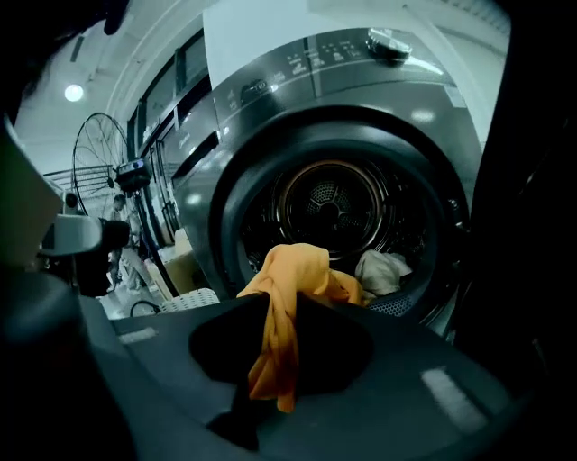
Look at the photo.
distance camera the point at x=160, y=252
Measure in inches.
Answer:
45.6 inches
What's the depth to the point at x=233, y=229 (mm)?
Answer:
235 millimeters
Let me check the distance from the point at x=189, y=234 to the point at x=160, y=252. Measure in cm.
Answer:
147.4 centimeters
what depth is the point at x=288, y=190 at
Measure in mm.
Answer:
634 millimeters
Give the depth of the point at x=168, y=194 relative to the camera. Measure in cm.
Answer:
178.1 centimeters
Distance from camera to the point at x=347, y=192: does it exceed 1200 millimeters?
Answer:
no
